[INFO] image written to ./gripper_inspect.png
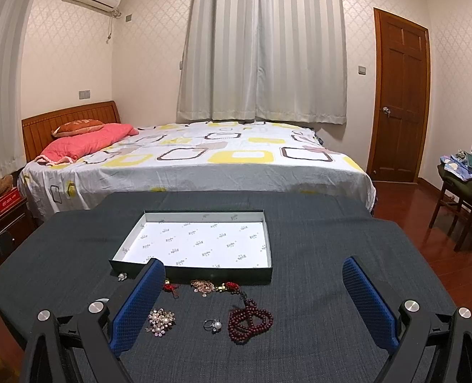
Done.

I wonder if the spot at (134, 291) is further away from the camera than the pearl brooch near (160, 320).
no

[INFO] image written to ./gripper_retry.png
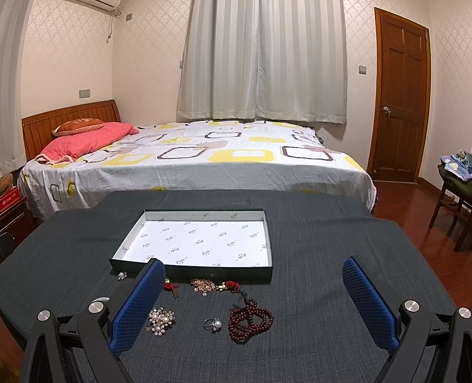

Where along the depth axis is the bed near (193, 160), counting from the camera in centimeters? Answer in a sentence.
In this image, the depth of the bed near (193, 160) is roughly 87.2 centimetres.

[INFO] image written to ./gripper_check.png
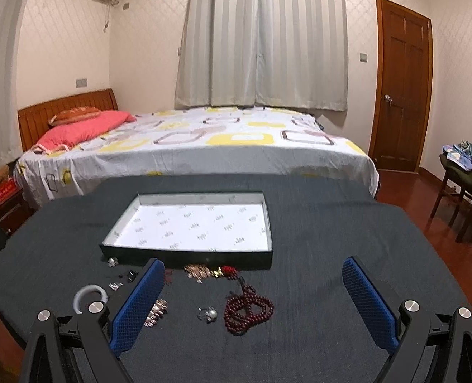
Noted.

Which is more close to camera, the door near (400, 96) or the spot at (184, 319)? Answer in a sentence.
Between the door near (400, 96) and the spot at (184, 319), the one that comes first in depth is the spot at (184, 319).

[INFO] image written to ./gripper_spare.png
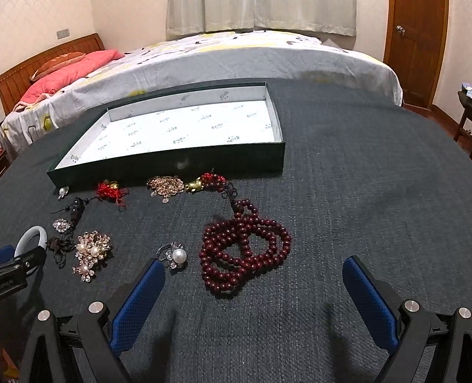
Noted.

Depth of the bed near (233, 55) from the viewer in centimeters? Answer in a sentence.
The bed near (233, 55) is at a depth of 54.2 centimetres.

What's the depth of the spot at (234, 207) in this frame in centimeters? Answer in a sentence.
The spot at (234, 207) sits 19.5 centimetres from the camera.

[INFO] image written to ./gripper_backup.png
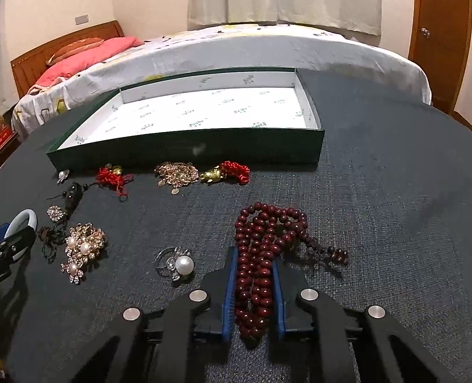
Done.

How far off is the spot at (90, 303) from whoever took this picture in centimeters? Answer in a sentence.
The spot at (90, 303) appears at a camera distance of 11.1 centimetres.

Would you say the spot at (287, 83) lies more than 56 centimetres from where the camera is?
no

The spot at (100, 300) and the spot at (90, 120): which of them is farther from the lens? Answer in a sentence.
Comparing the spot at (100, 300) with the spot at (90, 120), the object at greater depth is the spot at (90, 120).

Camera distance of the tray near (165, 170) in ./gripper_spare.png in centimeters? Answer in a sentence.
The tray near (165, 170) in ./gripper_spare.png has a depth from the camera of 23.1 centimetres.

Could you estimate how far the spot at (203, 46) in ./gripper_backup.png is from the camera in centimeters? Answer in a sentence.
The distance between the camera and the spot at (203, 46) in ./gripper_backup.png comes out to 52.6 centimetres.

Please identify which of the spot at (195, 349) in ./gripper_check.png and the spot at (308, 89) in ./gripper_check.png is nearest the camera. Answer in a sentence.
Of the spot at (308, 89) in ./gripper_check.png and the spot at (195, 349) in ./gripper_check.png, the one nearer the lens is the spot at (195, 349) in ./gripper_check.png.

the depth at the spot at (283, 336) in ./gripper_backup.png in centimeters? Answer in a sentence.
From where the picture was taken, the spot at (283, 336) in ./gripper_backup.png is about 6.1 centimetres away.

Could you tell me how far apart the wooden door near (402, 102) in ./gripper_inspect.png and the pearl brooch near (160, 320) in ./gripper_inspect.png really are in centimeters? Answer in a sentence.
The direct distance between the wooden door near (402, 102) in ./gripper_inspect.png and the pearl brooch near (160, 320) in ./gripper_inspect.png works out to 274.9 centimetres.

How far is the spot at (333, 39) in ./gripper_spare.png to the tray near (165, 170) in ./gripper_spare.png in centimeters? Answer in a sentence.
distance from the spot at (333, 39) in ./gripper_spare.png to the tray near (165, 170) in ./gripper_spare.png is roughly 209.0 centimetres

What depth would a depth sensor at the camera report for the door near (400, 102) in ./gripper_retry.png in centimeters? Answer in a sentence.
The distance between the lens and the door near (400, 102) in ./gripper_retry.png is 179.0 centimetres.

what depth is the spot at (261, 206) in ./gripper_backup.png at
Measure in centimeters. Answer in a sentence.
Along the camera's viewing axis, the spot at (261, 206) in ./gripper_backup.png is 13.4 centimetres out.

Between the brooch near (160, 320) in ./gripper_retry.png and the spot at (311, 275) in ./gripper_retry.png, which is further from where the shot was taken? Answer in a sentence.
Comparing the brooch near (160, 320) in ./gripper_retry.png and the spot at (311, 275) in ./gripper_retry.png, the more distant object is the spot at (311, 275) in ./gripper_retry.png.

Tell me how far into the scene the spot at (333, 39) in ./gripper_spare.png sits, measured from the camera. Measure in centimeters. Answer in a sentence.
The image puts the spot at (333, 39) in ./gripper_spare.png at a depth of 150.0 centimetres.

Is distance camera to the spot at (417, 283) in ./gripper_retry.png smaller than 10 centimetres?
no

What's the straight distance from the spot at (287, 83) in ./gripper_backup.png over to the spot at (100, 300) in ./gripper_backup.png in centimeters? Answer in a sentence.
The distance from the spot at (287, 83) in ./gripper_backup.png to the spot at (100, 300) in ./gripper_backup.png is 36.7 centimetres.

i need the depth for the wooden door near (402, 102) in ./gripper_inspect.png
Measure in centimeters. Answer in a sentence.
The depth of the wooden door near (402, 102) in ./gripper_inspect.png is 178.9 centimetres.

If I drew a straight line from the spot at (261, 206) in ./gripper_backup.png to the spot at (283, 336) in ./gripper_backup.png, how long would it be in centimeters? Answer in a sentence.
The spot at (283, 336) in ./gripper_backup.png lies at a distance from the spot at (261, 206) in ./gripper_backup.png of about 8.3 centimetres.

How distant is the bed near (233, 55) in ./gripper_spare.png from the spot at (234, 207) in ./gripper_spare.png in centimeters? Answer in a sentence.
distance from the spot at (234, 207) in ./gripper_spare.png to the bed near (233, 55) in ./gripper_spare.png is roughly 53.2 centimetres

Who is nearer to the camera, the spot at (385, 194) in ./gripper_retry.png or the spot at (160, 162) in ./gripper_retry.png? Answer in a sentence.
Checking the spot at (385, 194) in ./gripper_retry.png against the spot at (160, 162) in ./gripper_retry.png, the one with less depth is the spot at (160, 162) in ./gripper_retry.png.

